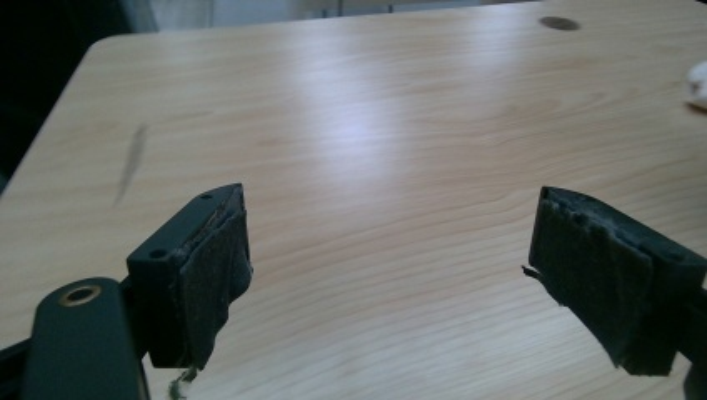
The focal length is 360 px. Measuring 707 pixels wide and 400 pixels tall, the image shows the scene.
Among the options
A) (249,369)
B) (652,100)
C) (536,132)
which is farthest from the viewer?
(652,100)

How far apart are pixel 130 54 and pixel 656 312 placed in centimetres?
44.9

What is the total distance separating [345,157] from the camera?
0.255 m

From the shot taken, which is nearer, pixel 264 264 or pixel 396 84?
pixel 264 264

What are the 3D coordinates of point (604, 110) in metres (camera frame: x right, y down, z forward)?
(0.218, -0.076, 0.309)

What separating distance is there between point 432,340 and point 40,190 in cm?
24.9

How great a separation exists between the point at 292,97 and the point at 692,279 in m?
0.291

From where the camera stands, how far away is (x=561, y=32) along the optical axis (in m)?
0.443

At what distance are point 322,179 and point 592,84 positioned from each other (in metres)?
0.289

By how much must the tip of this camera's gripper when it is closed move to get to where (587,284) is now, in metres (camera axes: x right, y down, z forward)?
(0.042, 0.012, -0.032)

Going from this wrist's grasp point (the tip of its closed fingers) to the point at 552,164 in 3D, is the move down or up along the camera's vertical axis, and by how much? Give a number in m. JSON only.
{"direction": "up", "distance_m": 0.032}

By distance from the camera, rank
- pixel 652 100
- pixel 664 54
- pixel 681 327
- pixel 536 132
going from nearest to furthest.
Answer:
pixel 681 327
pixel 536 132
pixel 652 100
pixel 664 54

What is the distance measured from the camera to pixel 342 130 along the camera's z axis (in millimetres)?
278

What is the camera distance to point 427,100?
313 millimetres

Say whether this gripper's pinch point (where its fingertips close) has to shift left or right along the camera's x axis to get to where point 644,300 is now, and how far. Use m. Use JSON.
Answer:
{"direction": "right", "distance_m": 0.044}

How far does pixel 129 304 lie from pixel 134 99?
11.72 inches

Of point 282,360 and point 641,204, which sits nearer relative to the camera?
point 282,360

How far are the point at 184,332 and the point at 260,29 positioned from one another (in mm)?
429

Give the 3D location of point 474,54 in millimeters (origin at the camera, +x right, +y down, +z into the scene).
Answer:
(132, -156, 386)

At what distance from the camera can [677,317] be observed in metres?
0.066

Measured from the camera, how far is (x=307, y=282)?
0.182 m

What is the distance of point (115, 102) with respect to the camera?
30.0cm

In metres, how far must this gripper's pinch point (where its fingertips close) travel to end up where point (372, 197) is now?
0.115

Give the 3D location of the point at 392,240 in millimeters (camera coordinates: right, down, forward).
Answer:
(23, 23, 203)

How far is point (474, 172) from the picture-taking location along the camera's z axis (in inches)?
9.72

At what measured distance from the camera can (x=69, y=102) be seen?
0.980 ft

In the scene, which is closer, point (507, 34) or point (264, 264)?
point (264, 264)
